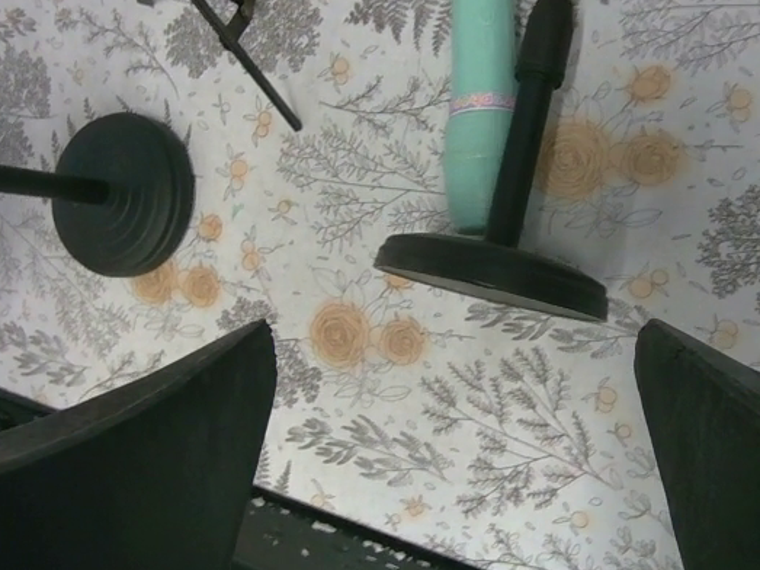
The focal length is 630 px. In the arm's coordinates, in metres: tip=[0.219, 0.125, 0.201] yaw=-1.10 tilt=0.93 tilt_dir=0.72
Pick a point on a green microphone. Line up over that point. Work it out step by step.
Green microphone: pixel (477, 61)
Going straight down, the gripper lands at: (539, 308)
Offset right in the picture ≈ -0.044 m
Offset up in the picture ≈ 0.121 m
Picture right, in the arm's axes = (cos(yaw), sin(yaw)) = (cos(-1.10), sin(-1.10)) = (0.454, -0.891)
Picture up, in the arm's axes = (-sin(yaw), cos(yaw)) = (0.891, 0.454)
Move = offset right × picture right + offset up × picture up = -0.044 × (0.454, -0.891) + 0.121 × (0.891, 0.454) = (0.088, 0.094) m
Goal = tip + move = (0.219, 0.125) + (0.088, 0.094) = (0.307, 0.219) m
Distance to move = √(0.088² + 0.094²) = 0.129 m
Lined up before moving (within 0.02 m)? 0.129 ≥ 0.02, so no
